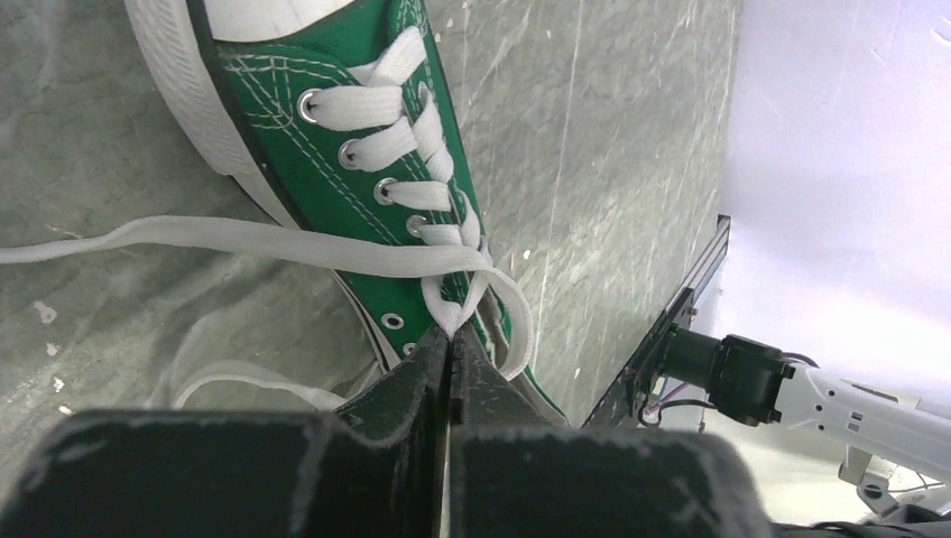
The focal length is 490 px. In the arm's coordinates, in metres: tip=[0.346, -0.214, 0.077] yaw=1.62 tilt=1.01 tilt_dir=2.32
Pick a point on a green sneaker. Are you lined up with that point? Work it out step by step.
Green sneaker: at (336, 123)
Where the gripper would land, going straight down: (376, 300)
Error right in the image ≈ -0.020 m
Error up in the image ≈ 0.060 m
Image right, in the arm's axes = (cos(yaw), sin(yaw)) = (cos(1.62), sin(1.62)) = (-0.049, 0.999)
Image up, in the arm's axes = (-sin(yaw), cos(yaw)) = (-0.999, -0.049)
Move = error right × image right + error up × image up = -0.020 × (-0.049, 0.999) + 0.060 × (-0.999, -0.049) = (-0.059, -0.023) m
Goal = tip + move = (0.346, -0.214) + (-0.059, -0.023) = (0.287, -0.237) m
Length of the move = √((-0.059)² + (-0.023)²) = 0.063 m
Lined up (within 0.02 m)? 0.063 ≥ 0.02, so no
